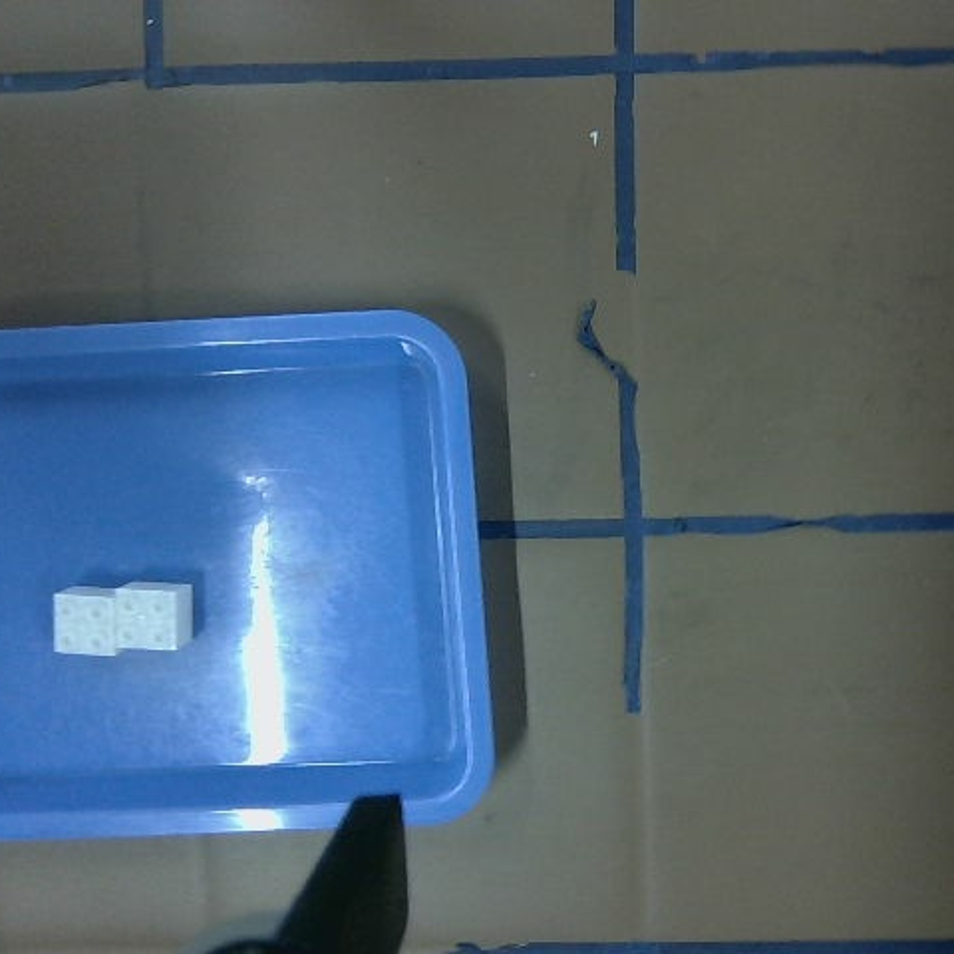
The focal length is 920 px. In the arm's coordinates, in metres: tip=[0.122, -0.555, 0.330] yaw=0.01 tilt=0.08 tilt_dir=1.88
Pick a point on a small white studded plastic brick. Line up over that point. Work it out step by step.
Small white studded plastic brick: at (156, 611)
Spot straight below the gripper: (652, 564)
Error right in the picture ≈ -0.259 m
Error up in the picture ≈ -0.016 m
Picture right, in the arm's axes = (cos(yaw), sin(yaw)) = (cos(0.01), sin(0.01)) = (1.000, 0.010)
Picture up, in the arm's axes = (-sin(yaw), cos(yaw)) = (-0.010, 1.000)
Move = error right × picture right + error up × picture up = -0.259 × (1.000, 0.010) + (-0.016) × (-0.010, 1.000) = (-0.259, -0.019) m
Goal = tip + move = (0.122, -0.555) + (-0.259, -0.019) = (-0.137, -0.574) m
Length of the move = √((-0.259)² + (-0.019)²) = 0.260 m
Already lined up (within 0.02 m)? 0.260 ≥ 0.02, so no
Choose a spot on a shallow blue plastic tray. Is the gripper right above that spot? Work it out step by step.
Shallow blue plastic tray: at (275, 466)
Spot straight below the gripper: (652, 564)
Error right in the picture ≈ -0.199 m
Error up in the picture ≈ 0.057 m
Picture right, in the arm's axes = (cos(yaw), sin(yaw)) = (cos(0.01), sin(0.01)) = (1.000, 0.010)
Picture up, in the arm's axes = (-sin(yaw), cos(yaw)) = (-0.010, 1.000)
Move = error right × picture right + error up × picture up = -0.199 × (1.000, 0.010) + 0.057 × (-0.010, 1.000) = (-0.200, 0.055) m
Goal = tip + move = (0.122, -0.555) + (-0.200, 0.055) = (-0.078, -0.500) m
Length of the move = √((-0.200)² + 0.055²) = 0.207 m
Lined up (within 0.02 m)? 0.207 ≥ 0.02, so no
